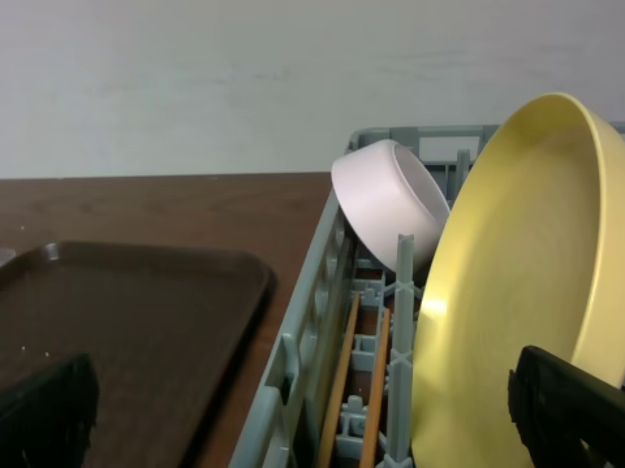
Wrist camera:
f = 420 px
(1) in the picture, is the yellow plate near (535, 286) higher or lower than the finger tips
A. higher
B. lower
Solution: A
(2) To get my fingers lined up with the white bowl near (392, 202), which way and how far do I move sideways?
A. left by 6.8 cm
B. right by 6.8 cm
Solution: B
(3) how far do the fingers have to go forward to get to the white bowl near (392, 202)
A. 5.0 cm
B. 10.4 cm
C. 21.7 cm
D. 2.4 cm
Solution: C
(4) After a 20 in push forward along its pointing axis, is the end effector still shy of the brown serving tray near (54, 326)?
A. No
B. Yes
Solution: A
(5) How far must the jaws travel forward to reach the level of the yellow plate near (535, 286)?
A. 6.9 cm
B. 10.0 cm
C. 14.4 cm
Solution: B
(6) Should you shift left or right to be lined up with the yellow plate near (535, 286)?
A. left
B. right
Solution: B
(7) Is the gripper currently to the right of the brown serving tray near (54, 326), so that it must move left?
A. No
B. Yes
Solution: B
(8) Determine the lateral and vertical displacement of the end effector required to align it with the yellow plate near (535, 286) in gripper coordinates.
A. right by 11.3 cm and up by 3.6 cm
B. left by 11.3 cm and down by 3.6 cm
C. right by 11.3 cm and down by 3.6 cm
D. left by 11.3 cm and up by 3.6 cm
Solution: C
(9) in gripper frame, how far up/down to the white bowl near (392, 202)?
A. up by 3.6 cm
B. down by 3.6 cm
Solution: B
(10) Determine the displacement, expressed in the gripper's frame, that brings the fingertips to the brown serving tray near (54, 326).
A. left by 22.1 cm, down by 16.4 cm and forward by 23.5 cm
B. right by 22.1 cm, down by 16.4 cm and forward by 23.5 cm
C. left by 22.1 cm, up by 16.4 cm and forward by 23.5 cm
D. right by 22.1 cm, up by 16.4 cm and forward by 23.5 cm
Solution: A
